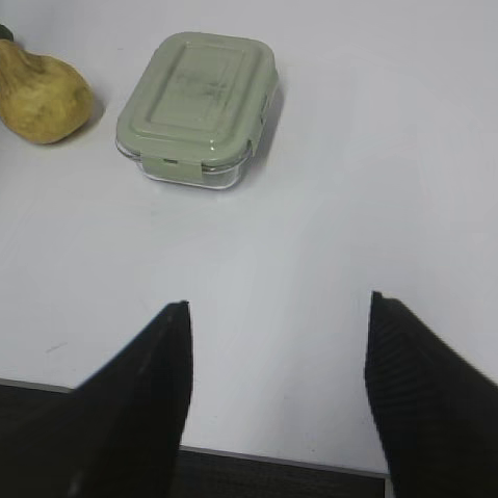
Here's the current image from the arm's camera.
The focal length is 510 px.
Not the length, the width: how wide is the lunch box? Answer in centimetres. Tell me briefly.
Side to side, the width of the lunch box is about 10.6 centimeters.
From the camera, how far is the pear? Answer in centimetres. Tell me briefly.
The pear is at a depth of 40.5 centimeters.
